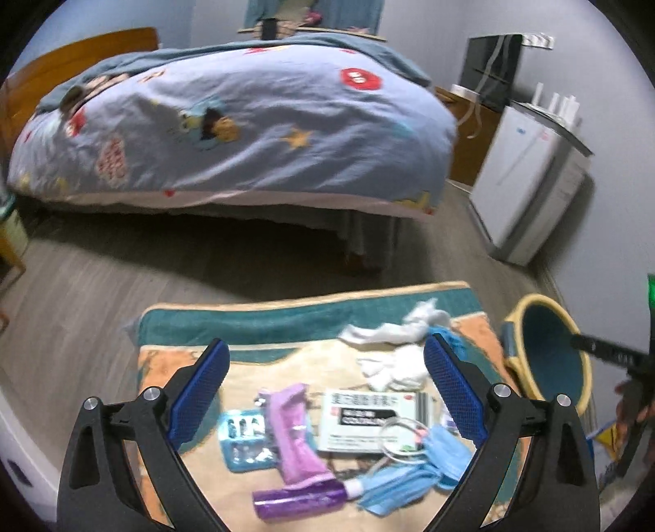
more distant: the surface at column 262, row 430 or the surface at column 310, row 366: The surface at column 310, row 366
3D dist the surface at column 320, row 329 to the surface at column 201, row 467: 225mm
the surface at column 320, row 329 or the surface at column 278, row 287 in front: The surface at column 320, row 329
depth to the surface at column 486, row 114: 922mm
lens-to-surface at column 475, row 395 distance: 66mm
